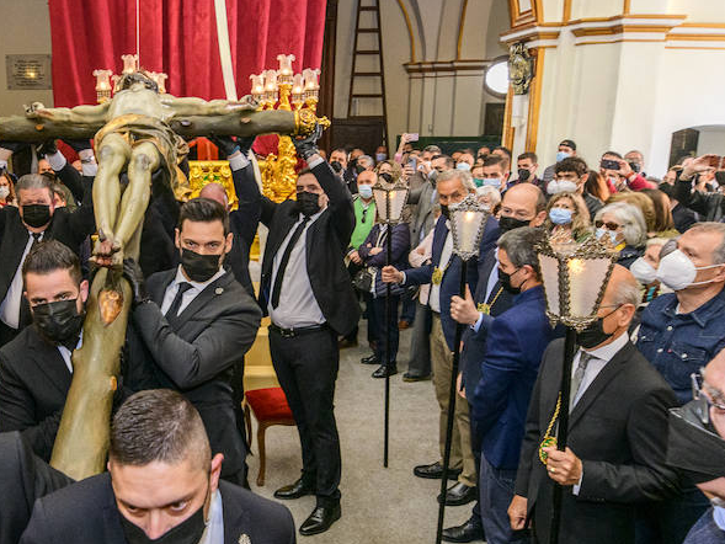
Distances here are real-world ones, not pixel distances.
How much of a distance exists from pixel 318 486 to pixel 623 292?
240 centimetres

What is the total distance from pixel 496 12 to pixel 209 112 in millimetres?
17405

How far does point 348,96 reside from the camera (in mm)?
19616

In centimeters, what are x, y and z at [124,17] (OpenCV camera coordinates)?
(-319, -340, 960)

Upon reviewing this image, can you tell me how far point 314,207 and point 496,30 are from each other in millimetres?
17082

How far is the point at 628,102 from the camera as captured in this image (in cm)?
1087

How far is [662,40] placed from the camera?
1087 cm

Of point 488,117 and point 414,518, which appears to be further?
point 488,117

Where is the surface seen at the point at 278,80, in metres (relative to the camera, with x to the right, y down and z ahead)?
(-0.69, -1.50, 5.87)

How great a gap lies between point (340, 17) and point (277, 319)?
53.7 ft

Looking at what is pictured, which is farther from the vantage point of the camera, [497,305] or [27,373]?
[497,305]

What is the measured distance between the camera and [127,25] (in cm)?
961

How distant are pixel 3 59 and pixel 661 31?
14745 millimetres

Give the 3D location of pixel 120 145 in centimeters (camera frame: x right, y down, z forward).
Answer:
(-108, -56, 319)

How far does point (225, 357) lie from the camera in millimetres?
3054

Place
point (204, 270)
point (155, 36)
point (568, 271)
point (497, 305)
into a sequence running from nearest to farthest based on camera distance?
point (568, 271) → point (204, 270) → point (497, 305) → point (155, 36)

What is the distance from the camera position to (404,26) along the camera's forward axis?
1938cm

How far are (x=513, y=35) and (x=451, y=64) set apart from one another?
19.4ft

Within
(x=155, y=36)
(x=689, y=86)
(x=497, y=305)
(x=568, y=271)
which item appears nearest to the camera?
(x=568, y=271)

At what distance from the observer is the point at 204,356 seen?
2962 mm

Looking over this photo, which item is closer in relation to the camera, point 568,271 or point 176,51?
point 568,271

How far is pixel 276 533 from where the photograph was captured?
1.81 meters

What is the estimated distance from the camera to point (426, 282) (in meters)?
5.71
